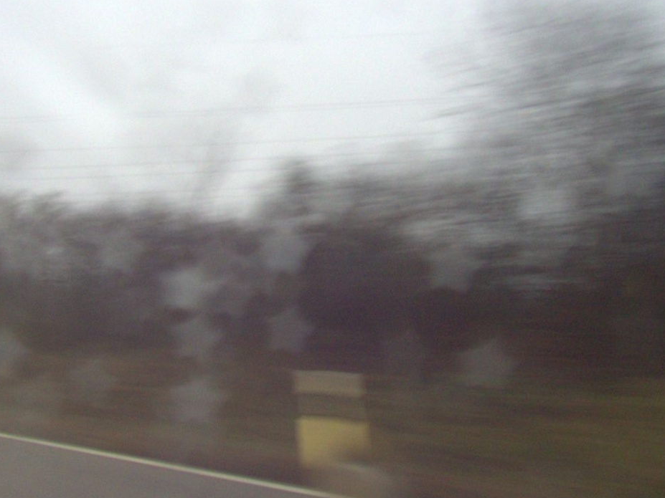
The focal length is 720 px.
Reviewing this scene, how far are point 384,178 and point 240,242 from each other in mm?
3328

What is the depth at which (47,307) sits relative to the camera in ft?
54.0

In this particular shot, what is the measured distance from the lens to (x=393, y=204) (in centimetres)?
1287

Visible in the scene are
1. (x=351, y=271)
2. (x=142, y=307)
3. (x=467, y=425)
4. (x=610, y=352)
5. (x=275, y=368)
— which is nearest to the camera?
(x=467, y=425)

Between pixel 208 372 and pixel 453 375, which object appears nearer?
pixel 453 375

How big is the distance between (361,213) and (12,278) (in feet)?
32.9

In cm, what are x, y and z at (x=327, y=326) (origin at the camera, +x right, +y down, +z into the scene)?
(-10, 128, 1213)

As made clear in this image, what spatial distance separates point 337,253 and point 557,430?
516cm

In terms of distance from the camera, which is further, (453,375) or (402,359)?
(402,359)

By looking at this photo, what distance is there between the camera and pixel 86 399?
1269 cm

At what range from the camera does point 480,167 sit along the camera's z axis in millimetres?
11172

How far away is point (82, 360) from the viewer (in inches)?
560

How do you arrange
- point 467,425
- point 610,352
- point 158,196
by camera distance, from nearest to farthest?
point 467,425
point 610,352
point 158,196

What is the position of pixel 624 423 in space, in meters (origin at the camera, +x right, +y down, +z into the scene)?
(3.08, 1.83, 7.97)

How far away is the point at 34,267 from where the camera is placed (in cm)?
1773

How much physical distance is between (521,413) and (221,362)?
537cm

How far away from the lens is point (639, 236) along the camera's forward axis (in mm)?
9589

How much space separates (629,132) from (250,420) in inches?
248

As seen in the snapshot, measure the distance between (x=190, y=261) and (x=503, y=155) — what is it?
257 inches

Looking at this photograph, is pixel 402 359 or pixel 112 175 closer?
pixel 402 359

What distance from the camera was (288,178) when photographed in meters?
12.7

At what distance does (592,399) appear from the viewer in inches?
334

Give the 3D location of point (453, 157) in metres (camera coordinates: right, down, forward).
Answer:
(1.87, -1.39, 11.85)
